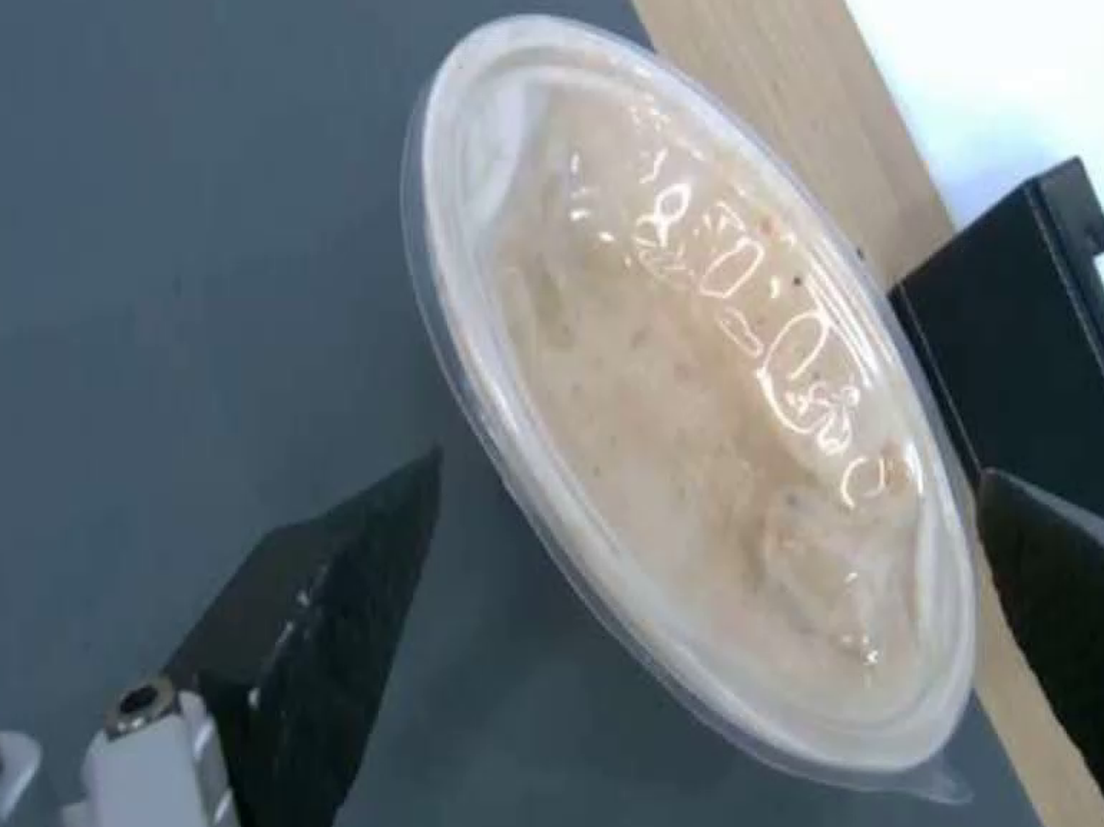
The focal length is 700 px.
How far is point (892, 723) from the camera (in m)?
0.204
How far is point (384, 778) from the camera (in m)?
0.182
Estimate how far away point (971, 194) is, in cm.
53.7
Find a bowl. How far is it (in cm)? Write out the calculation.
Location: (697, 409)
Opposite edges: (464, 39), (962, 797)
Size in pixels = √((962 − 464)² + (797 − 39)²) = 907 px
Actual size ≈ 31.3 cm
Depth = focal length × actual size / size in pixels = 700 × 31.3 / 907 = 24.2 cm
